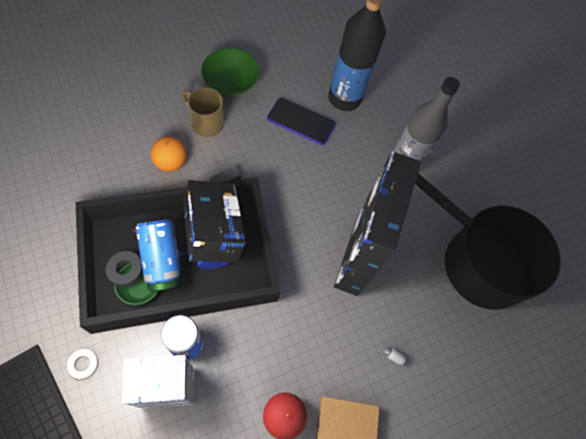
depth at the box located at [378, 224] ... 804 mm
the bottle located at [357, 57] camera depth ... 1068 mm
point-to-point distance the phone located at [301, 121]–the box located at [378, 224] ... 491 mm
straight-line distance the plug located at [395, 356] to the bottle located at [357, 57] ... 638 mm
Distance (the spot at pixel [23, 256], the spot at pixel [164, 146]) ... 374 mm
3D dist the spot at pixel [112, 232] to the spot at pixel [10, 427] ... 408 mm
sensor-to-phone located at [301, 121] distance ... 1208 mm
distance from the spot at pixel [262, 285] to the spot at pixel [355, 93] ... 516 mm
